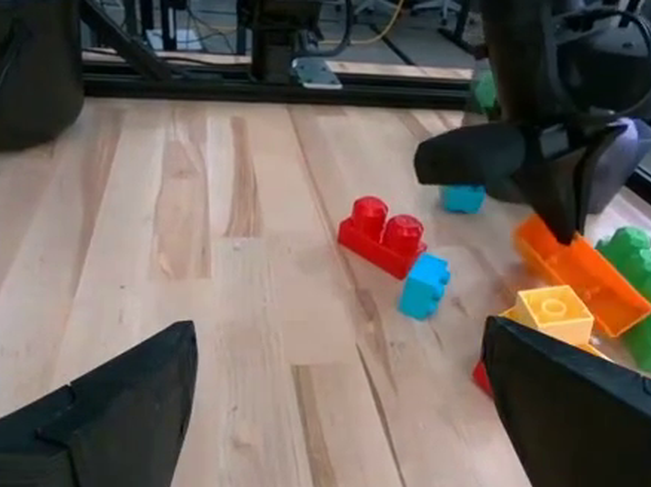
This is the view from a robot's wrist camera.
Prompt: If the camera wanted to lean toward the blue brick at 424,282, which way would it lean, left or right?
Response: right

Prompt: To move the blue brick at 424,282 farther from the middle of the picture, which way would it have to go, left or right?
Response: right

